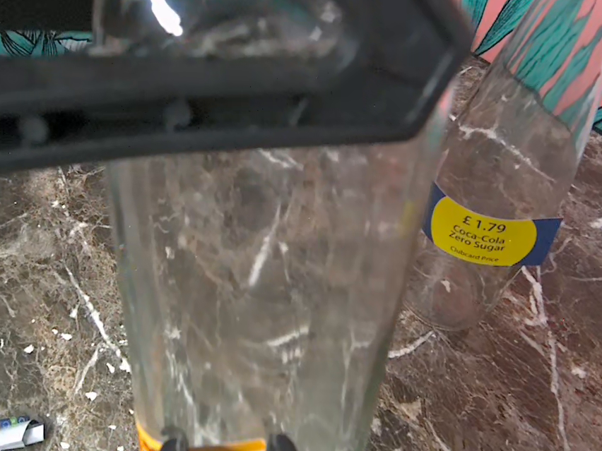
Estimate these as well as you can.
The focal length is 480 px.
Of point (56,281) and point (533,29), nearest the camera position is point (533,29).
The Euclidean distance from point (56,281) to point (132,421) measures 13.9 cm.
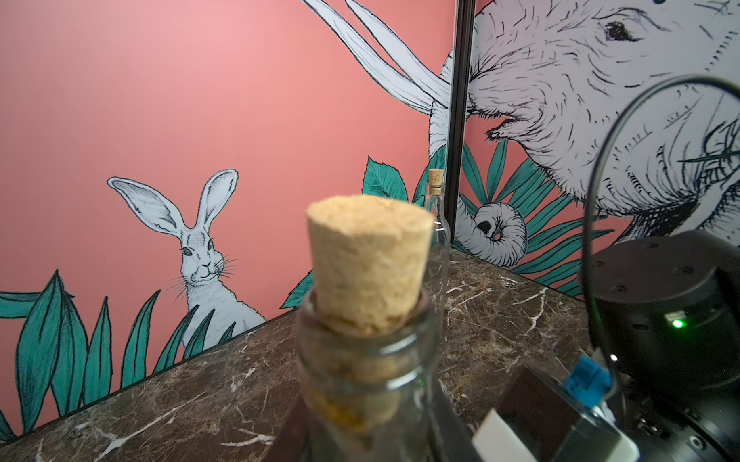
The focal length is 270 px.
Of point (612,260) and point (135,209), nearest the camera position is point (612,260).
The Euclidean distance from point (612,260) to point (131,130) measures 53.8 cm.
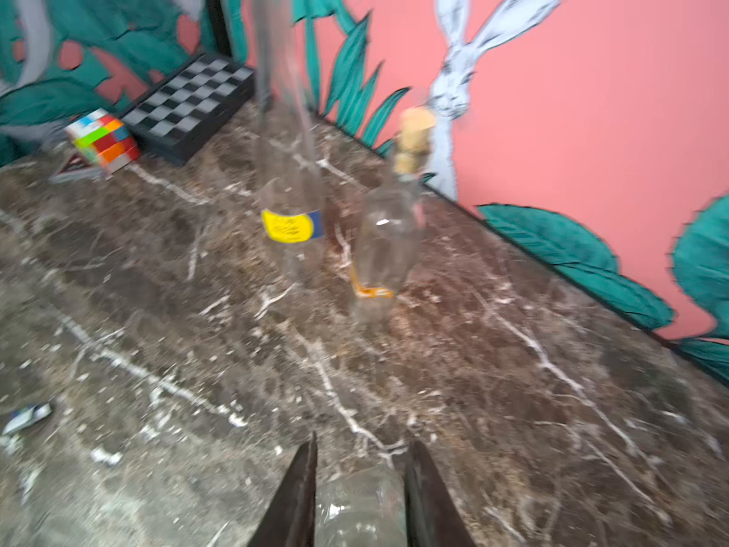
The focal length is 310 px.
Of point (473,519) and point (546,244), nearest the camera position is point (473,519).
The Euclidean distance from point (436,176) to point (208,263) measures 41.7 cm.
